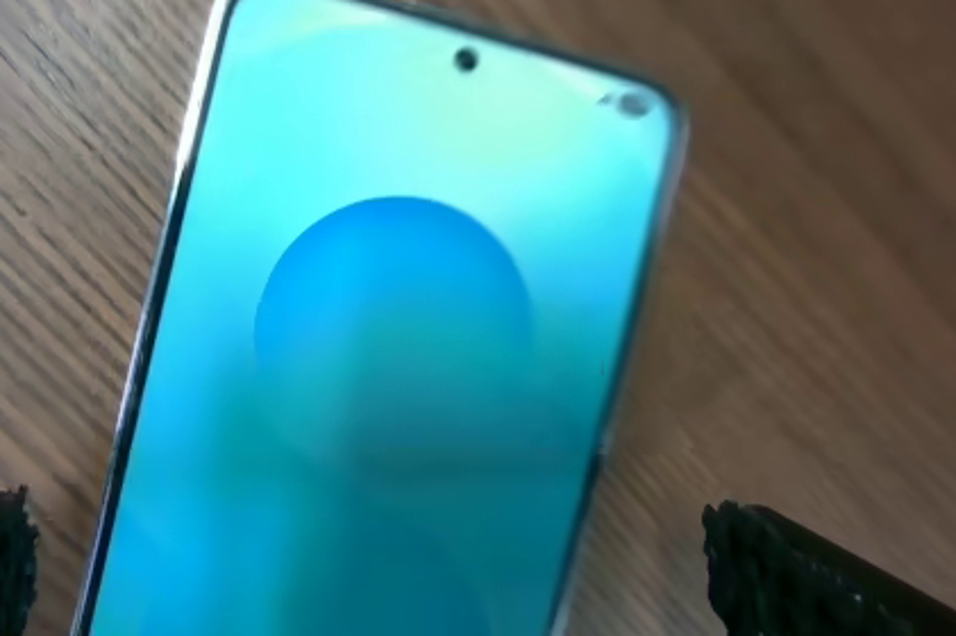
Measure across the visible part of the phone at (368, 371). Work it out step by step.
Physical span ≈ 7.3 cm
Edge pixels: (145, 315), (605, 432)
Span in the image = √((605 − 145)² + (432 − 315)²) = 475 px
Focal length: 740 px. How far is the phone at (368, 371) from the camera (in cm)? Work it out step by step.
Depth = focal length × physical span / span in the image = 740 × 7.3 / 475 = 11.4 cm
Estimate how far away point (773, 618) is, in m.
0.086
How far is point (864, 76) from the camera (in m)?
0.128
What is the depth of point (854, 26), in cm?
12.7
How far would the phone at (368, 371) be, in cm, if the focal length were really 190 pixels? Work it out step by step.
Depth = focal length × physical span / span in the image = 190 × 7.3 / 475 = 2.9 cm
